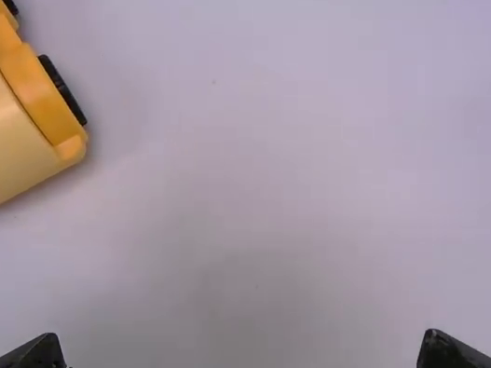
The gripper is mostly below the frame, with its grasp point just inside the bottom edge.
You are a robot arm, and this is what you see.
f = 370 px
(1) Are you pointing at the car located at (6, 113) closely enough that the miss is under 2 inches? Reply YES or NO.
Solution: NO
(2) Would a 3 inches advance of the TCP along its approach vector fall short of the car located at (6, 113)? Reply YES or NO.
Solution: NO
